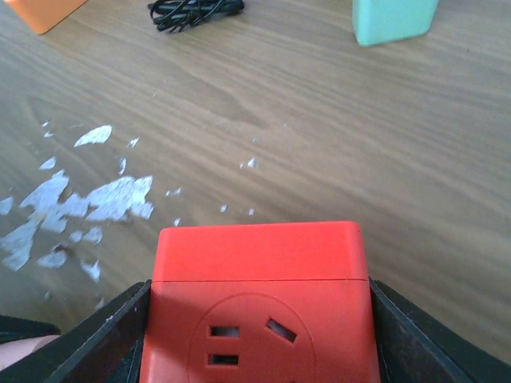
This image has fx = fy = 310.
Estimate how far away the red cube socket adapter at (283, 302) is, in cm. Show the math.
Physical size ≈ 5.6 cm
Edge pixels: (150, 302), (370, 302)
Size in pixels = 370 - 150 = 220 px
Depth = focal length × physical size / size in pixels = 310 × 5.6 / 220 = 7.9 cm
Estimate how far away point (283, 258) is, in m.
0.082
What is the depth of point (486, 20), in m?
0.171
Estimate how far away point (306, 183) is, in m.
0.156
